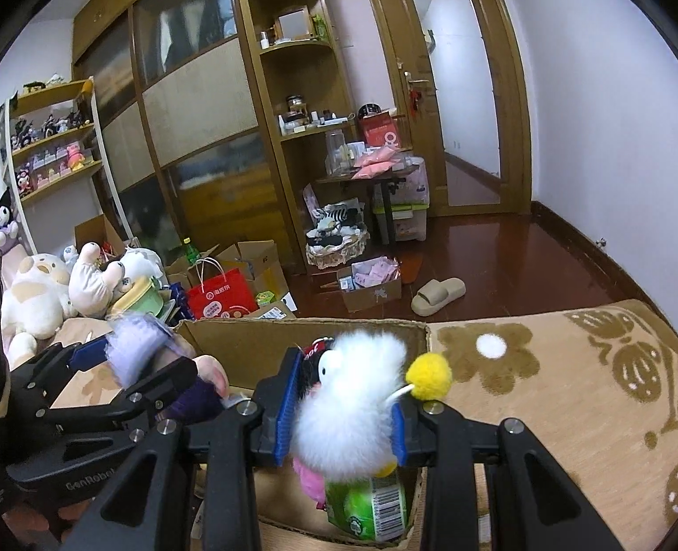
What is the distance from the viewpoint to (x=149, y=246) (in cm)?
155.6

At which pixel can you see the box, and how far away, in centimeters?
(262,342), 23.1 centimeters

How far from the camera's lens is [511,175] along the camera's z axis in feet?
4.93

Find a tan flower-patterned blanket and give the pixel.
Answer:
(562, 382)

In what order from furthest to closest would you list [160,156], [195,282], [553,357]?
[160,156] > [195,282] > [553,357]

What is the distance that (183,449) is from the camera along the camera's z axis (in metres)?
0.06

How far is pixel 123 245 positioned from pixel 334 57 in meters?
1.32

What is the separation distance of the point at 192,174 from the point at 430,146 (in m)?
1.41

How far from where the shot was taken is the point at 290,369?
9.7cm

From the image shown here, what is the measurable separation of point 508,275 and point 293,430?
1.31 metres

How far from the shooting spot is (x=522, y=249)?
50.12 inches

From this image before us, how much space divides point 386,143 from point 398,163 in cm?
52.6

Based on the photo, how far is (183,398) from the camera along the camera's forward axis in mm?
137

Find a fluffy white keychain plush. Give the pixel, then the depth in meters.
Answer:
[350,409], 0.082 meters

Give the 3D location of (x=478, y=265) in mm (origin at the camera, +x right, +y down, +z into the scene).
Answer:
(684, -55, 1221)

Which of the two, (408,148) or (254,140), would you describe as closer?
(254,140)

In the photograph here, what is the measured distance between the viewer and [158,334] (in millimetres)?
141

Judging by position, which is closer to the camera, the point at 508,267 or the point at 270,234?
the point at 508,267

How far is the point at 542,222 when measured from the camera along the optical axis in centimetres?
148.4

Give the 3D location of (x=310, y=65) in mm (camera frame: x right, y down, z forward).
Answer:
(-141, -1053, 1063)
